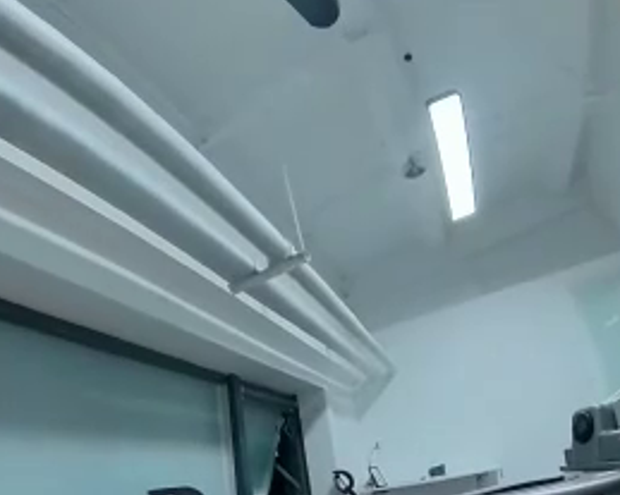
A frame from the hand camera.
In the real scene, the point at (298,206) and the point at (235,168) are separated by 0.69 m, point to point.
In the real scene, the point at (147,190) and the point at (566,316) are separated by 3.70 m, point to point.
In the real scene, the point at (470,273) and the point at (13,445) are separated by 4.05 m, point to point.
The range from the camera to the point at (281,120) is 2.58 m.
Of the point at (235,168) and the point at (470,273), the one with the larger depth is the point at (470,273).
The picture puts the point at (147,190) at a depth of 1.21 m.
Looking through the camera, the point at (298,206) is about 3.25 m away.
